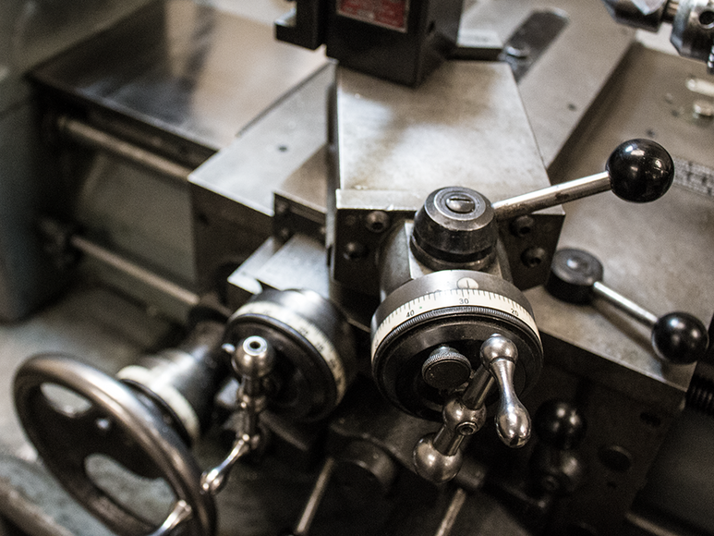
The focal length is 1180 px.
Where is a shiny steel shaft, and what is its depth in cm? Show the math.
Pixel: (551, 196)
Edges: (494, 212), (609, 179)
Apparent span = √((609 - 494)² + (212 - 179)²) = 120 px
Real span ≈ 5.7 cm
Distance from the camera = focal length × real span / apparent span = 1180 × 5.7 / 120 = 56.0 cm
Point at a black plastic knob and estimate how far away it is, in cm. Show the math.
Pixel: (640, 171)
Edges: (606, 168), (674, 172)
Apparent span = √((674 - 606)² + (172 - 168)²) = 68 px
Real span ≈ 3.2 cm
Distance from the camera = focal length × real span / apparent span = 1180 × 3.2 / 68 = 55.5 cm
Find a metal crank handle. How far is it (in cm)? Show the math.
Pixel: (621, 177)
Edges: (494, 213), (671, 163)
Apparent span = √((671 - 494)² + (213 - 163)²) = 184 px
Real span ≈ 8.6 cm
Distance from the camera = focal length × real span / apparent span = 1180 × 8.6 / 184 = 55.2 cm
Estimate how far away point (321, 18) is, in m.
0.719
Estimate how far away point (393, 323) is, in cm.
54.8
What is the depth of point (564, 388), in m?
0.647
